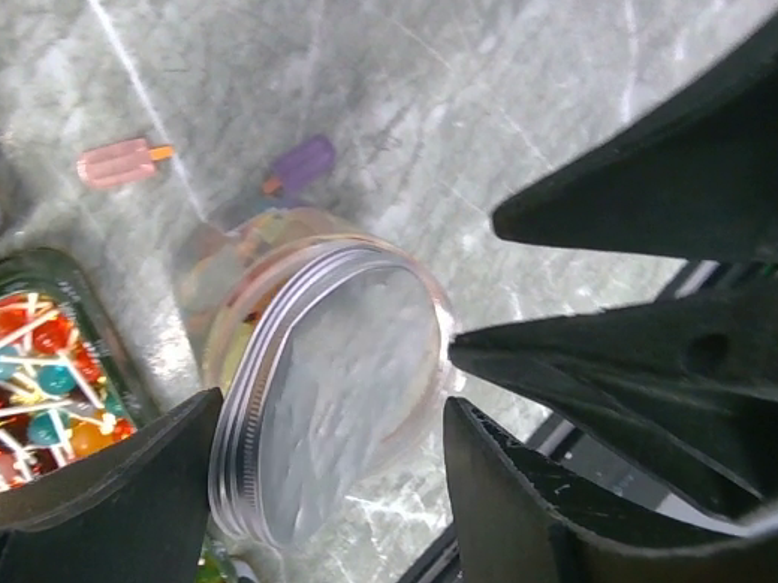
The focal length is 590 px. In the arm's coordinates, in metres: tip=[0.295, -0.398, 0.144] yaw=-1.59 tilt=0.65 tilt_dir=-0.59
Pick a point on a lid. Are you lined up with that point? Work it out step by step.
Lid: pixel (335, 392)
Going straight down, the gripper lands at: (330, 403)
Error right in the image: about 0.002 m
Error up in the image: about 0.002 m
Image right, in the arm's axes = (cos(yaw), sin(yaw)) = (cos(-1.59), sin(-1.59)) = (-0.019, -1.000)
Image up, in the arm's axes = (-sin(yaw), cos(yaw)) = (1.000, -0.019)
Move = error right * image right + error up * image up = 0.002 * (-0.019, -1.000) + 0.002 * (1.000, -0.019) = (0.002, -0.002) m
Target = tip + move = (0.295, -0.398) + (0.002, -0.002) = (0.297, -0.400) m
Distance to move = sqrt(0.002^2 + (-0.002)^2) = 0.003 m
Lined up (within 0.02 m)? 0.003 < 0.02, so yes
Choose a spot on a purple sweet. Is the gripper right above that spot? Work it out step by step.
Purple sweet: pixel (308, 160)
Going straight down, the gripper lands at: (330, 403)
Error right in the image: about 0.035 m (measured parallel to the ground, though from here the point appears left of the landing spot)
Error up in the image: about 0.053 m
Image right, in the arm's axes = (cos(yaw), sin(yaw)) = (cos(-1.59), sin(-1.59)) = (-0.019, -1.000)
Image up, in the arm's axes = (-sin(yaw), cos(yaw)) = (1.000, -0.019)
Move = error right * image right + error up * image up = 0.035 * (-0.019, -1.000) + 0.053 * (1.000, -0.019) = (0.052, -0.036) m
Target = tip + move = (0.295, -0.398) + (0.052, -0.036) = (0.347, -0.434) m
Distance to move = sqrt(0.052^2 + (-0.036)^2) = 0.063 m
Lined up (within 0.02 m)? 0.063 >= 0.02, so no
